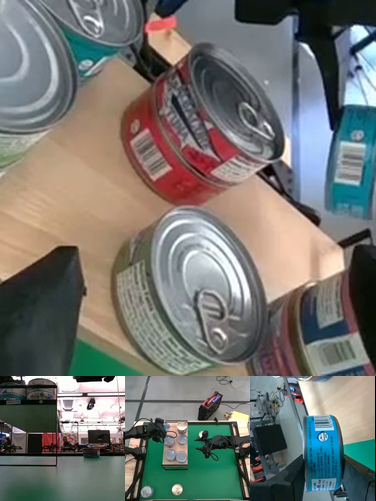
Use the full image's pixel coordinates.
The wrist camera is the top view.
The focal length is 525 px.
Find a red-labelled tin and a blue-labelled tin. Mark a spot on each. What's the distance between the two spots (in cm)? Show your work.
Red-labelled tin: at (206, 126), depth: about 29.1 cm
Blue-labelled tin: at (318, 357), depth: about 27.6 cm
Offset across the image: about 13.7 cm
Depth offset = 29.1 - 27.6 = 1.5 cm
Straight-line distance = sqrt(offset across the image^2 + depth offset^2) = sqrt(13.7^2 + 1.5^2) = 13.8 cm
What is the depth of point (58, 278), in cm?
8.8
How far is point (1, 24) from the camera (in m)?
0.206
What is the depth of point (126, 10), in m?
0.281
